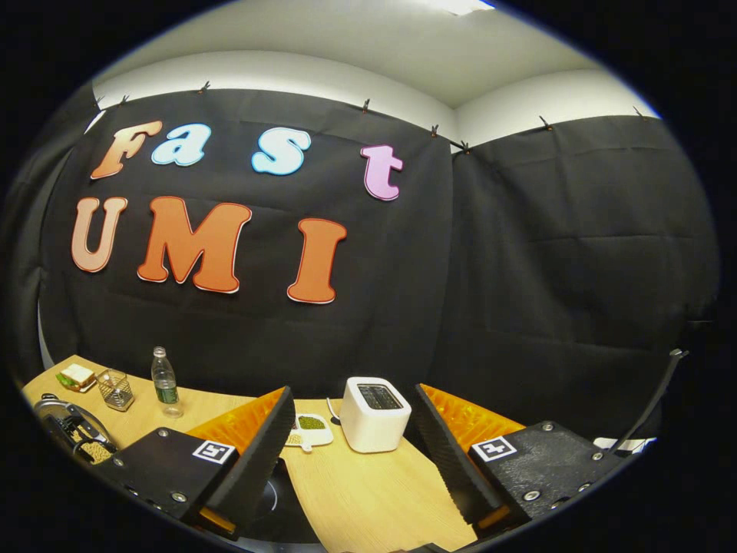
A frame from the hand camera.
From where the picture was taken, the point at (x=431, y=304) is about 35.3 inches away.
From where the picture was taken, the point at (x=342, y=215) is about 29.7 inches away.
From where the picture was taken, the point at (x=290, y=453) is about 15.1 inches away.
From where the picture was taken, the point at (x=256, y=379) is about 25.6 inches away.
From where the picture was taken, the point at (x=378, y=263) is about 31.7 inches away.
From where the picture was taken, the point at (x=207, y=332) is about 23.6 inches away.
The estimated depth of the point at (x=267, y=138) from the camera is 25.5 inches.
